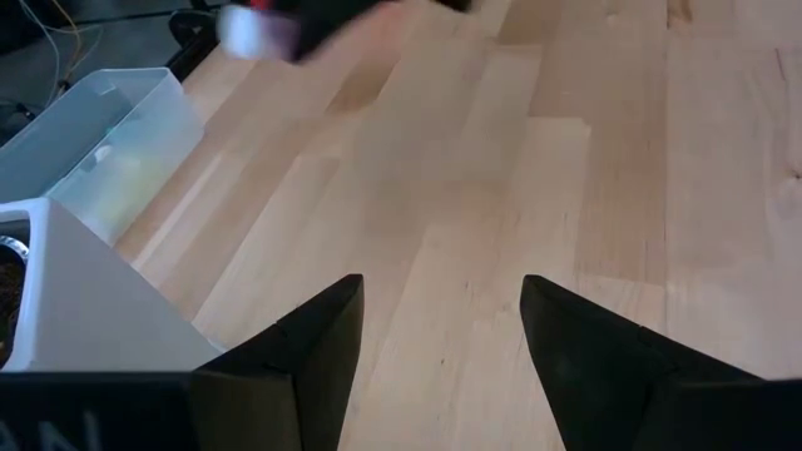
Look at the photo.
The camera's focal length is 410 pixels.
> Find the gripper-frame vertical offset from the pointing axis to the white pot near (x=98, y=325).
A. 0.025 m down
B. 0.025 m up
A. 0.025 m down
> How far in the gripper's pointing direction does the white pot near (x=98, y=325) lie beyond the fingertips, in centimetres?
2.5 cm.
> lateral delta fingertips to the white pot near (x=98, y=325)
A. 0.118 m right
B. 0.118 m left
B. 0.118 m left
